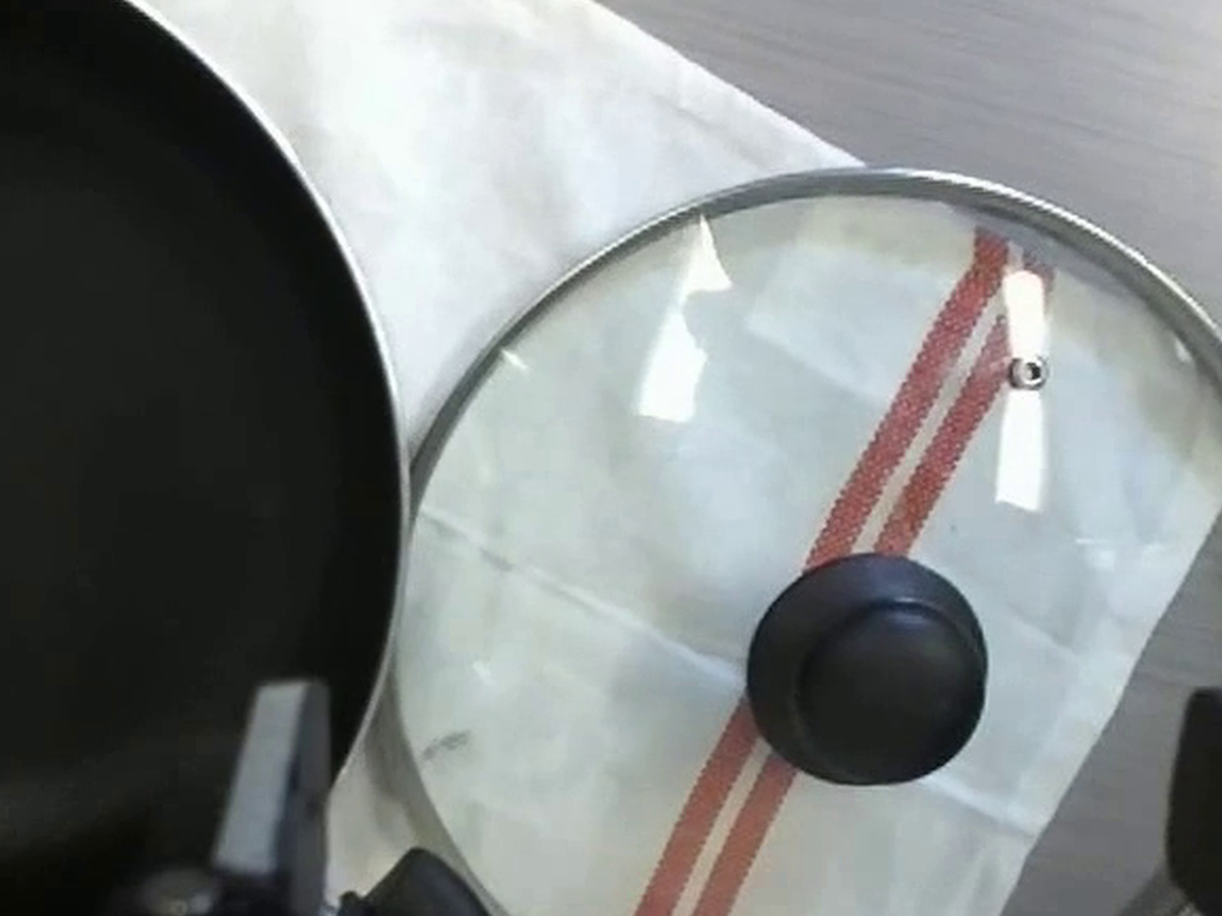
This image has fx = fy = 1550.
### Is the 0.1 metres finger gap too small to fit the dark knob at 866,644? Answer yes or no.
No

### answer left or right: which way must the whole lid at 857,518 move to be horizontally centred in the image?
left

